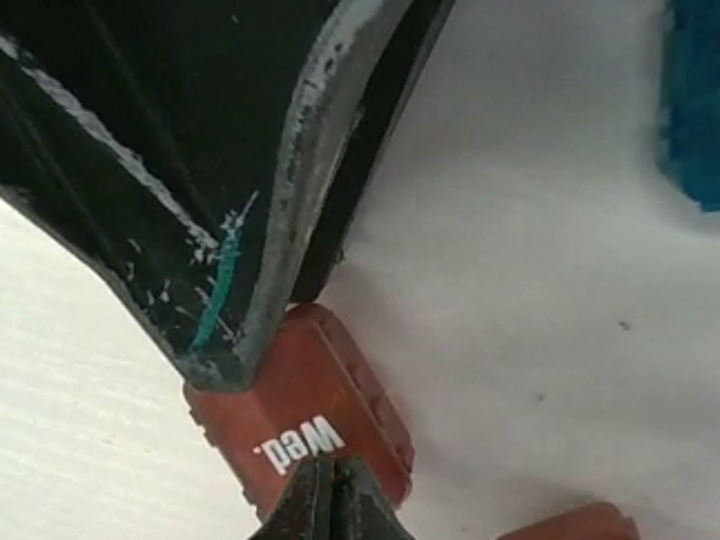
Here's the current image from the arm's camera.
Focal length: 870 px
[request] Under 20 cm from the camera, the spot at pixel (473, 311)?
[1] Yes
[2] No
[reply] [1] Yes
[request] How far away from the viewer does the spot at pixel (181, 405) sit?
[1] 17.6 cm
[2] 8.3 cm
[3] 3.9 cm
[reply] [1] 17.6 cm
[request] From where the camera sits, does the spot at pixel (415, 288) lie nearer than the spot at pixel (201, 47)?
[1] Yes
[2] No
[reply] [2] No
[request] How much distance lies between the spot at pixel (473, 311) and the spot at pixel (417, 128), point to point?
[1] 0.9 cm
[2] 1.8 cm
[3] 3.5 cm
[reply] [3] 3.5 cm
